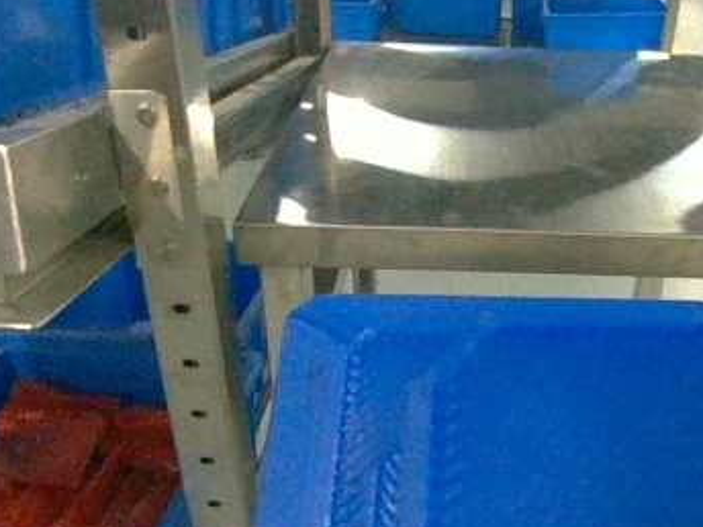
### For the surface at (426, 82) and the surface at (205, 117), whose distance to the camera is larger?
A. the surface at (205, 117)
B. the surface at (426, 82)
B

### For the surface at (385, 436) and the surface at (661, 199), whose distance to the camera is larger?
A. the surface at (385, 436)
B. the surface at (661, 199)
B

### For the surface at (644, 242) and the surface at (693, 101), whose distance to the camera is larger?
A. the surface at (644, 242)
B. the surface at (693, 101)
B

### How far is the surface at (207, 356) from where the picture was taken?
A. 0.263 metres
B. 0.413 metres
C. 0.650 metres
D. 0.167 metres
C

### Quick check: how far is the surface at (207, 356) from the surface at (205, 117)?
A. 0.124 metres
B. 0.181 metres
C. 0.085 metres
B

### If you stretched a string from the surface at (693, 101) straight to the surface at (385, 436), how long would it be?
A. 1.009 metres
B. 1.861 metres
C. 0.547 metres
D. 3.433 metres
A

